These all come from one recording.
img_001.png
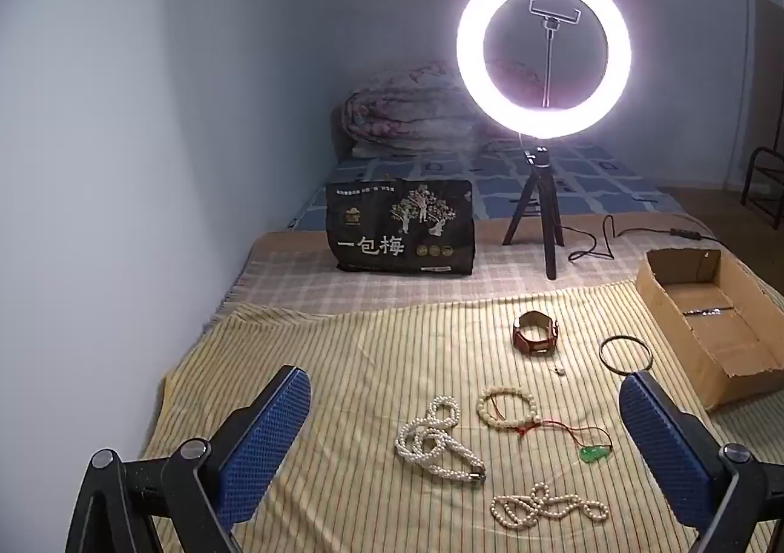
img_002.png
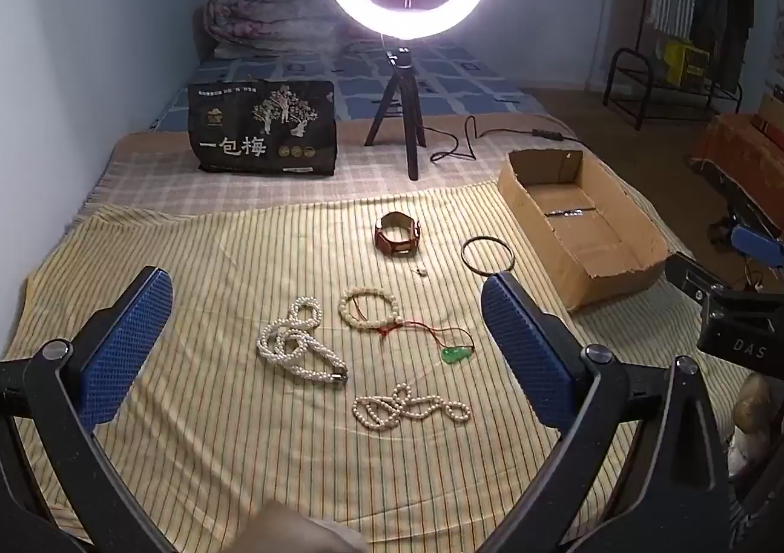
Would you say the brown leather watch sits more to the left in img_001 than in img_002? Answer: no
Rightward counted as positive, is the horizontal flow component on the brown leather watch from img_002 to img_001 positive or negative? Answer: positive
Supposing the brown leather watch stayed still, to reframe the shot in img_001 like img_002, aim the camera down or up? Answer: down
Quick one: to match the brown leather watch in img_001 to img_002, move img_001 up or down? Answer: up
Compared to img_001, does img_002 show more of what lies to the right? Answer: yes
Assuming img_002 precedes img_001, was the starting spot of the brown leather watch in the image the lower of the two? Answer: no
